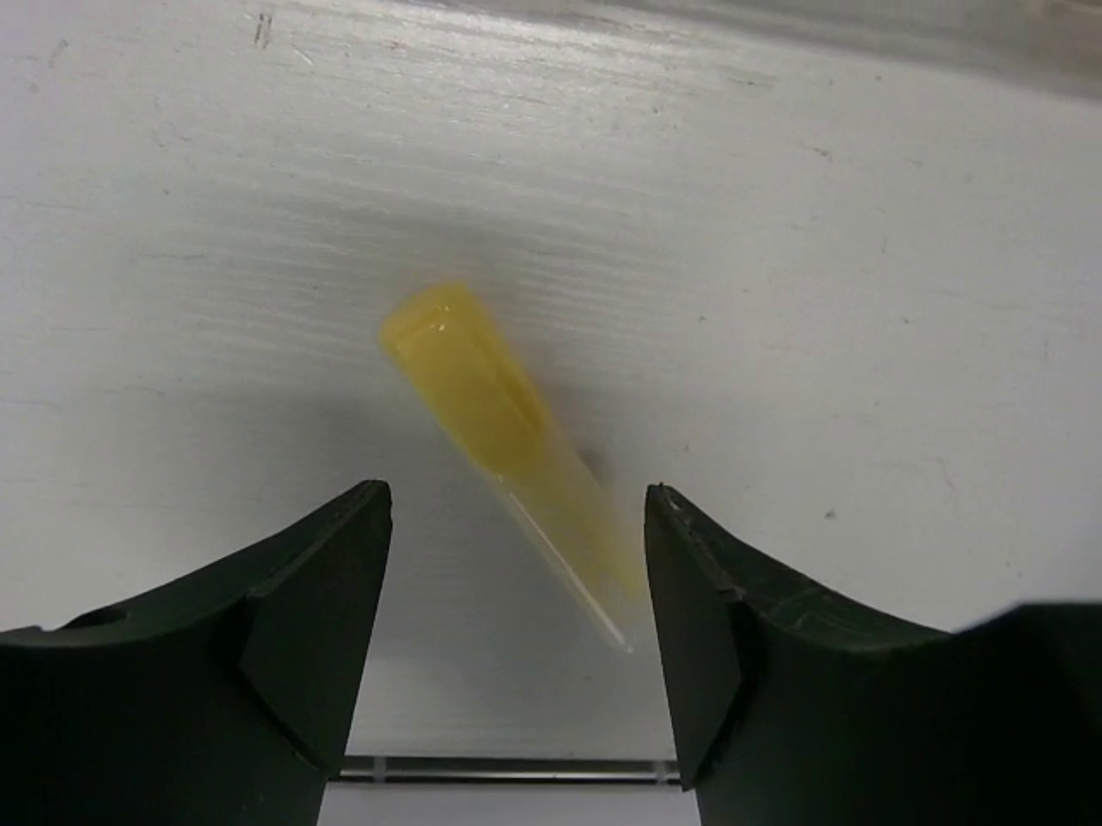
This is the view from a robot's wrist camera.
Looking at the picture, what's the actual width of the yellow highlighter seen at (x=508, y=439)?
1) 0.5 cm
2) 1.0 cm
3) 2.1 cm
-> 3) 2.1 cm
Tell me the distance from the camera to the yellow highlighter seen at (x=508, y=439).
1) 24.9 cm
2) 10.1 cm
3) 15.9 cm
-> 3) 15.9 cm
